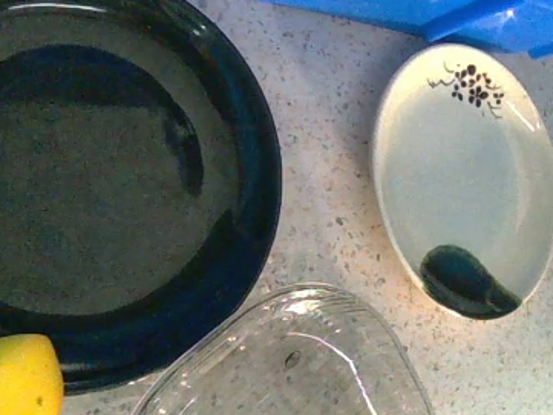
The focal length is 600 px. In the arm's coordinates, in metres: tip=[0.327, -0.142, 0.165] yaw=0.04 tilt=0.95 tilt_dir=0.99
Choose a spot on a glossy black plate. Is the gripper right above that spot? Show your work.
Glossy black plate: pixel (52, 161)
Spot straight below the gripper: (90, 332)
Offset right in the picture ≈ -0.018 m
Offset up in the picture ≈ 0.058 m
Picture right, in the arm's axes = (cos(yaw), sin(yaw)) = (cos(0.04), sin(0.04)) = (0.999, 0.040)
Picture up, in the arm's axes = (-sin(yaw), cos(yaw)) = (-0.040, 0.999)
Move = offset right * picture right + offset up * picture up = -0.018 * (0.999, 0.040) + 0.058 * (-0.040, 0.999) = (-0.020, 0.057) m
Goal = tip + move = (0.327, -0.142) + (-0.020, 0.057) = (0.307, -0.085) m
Distance to move = sqrt((-0.020)^2 + 0.057^2) = 0.060 m
Lined up (within 0.02 m)? 0.060 >= 0.02, so no
